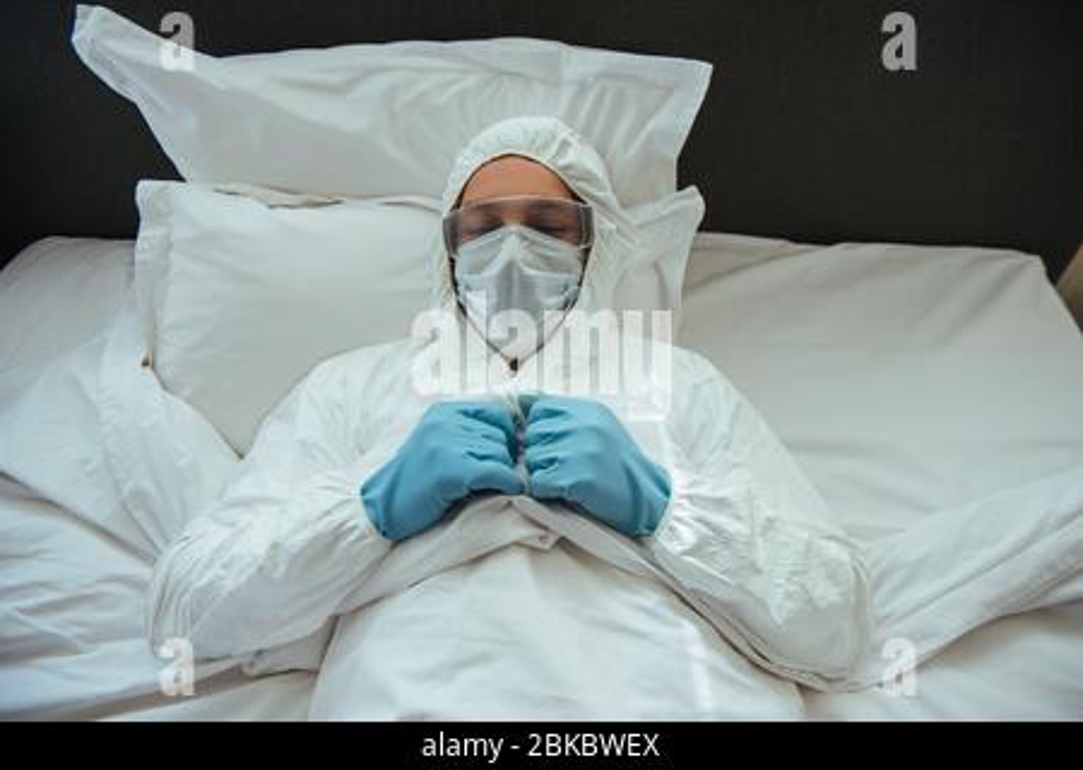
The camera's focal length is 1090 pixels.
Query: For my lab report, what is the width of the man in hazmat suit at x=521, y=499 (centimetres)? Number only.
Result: 60
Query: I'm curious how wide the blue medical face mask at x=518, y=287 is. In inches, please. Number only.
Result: 6
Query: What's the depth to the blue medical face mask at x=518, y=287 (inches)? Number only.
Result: 50
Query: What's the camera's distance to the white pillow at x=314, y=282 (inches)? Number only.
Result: 55
